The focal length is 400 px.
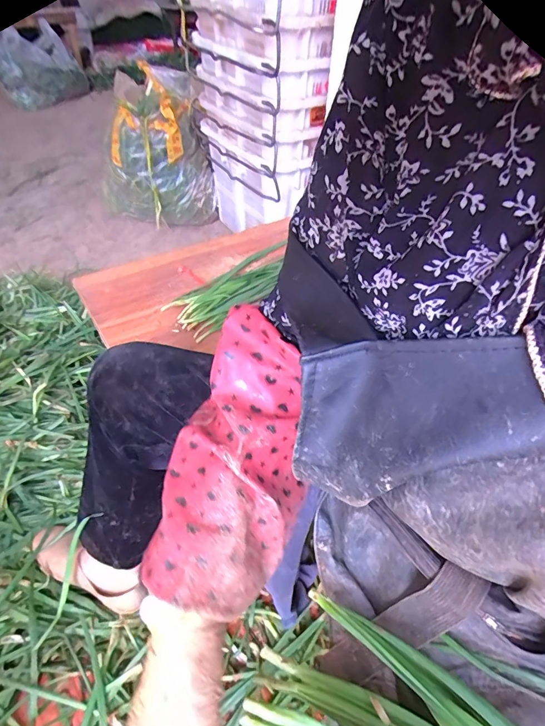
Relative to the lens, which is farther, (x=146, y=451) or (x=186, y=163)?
(x=186, y=163)

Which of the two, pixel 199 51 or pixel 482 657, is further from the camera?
pixel 199 51

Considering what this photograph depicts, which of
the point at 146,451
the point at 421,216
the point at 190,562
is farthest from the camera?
the point at 146,451

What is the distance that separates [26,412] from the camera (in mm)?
724

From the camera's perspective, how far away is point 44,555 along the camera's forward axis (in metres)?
0.626

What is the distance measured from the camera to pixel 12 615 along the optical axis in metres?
0.585

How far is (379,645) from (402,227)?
0.973 feet

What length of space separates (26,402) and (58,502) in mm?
191

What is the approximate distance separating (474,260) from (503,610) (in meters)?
0.250

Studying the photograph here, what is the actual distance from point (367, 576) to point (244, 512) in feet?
0.456

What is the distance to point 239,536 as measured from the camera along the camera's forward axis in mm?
295

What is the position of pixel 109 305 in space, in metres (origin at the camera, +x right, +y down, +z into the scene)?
(-0.292, -0.103, 0.715)

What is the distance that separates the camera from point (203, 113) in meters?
1.161

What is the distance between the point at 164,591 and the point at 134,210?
128.4 cm

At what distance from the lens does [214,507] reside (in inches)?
11.96

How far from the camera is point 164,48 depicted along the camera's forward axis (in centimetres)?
224.4

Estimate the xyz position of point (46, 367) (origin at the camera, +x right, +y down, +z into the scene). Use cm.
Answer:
(-45.2, 0.8, 79.9)

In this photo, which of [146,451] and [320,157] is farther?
[146,451]

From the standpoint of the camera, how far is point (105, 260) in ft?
4.127

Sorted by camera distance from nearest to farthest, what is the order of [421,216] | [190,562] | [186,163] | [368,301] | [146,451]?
[421,216] → [368,301] → [190,562] → [146,451] → [186,163]

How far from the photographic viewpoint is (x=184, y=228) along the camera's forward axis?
135.7 centimetres

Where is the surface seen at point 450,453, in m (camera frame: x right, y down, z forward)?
(0.085, 0.043, 0.190)

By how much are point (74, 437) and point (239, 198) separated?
0.837 m
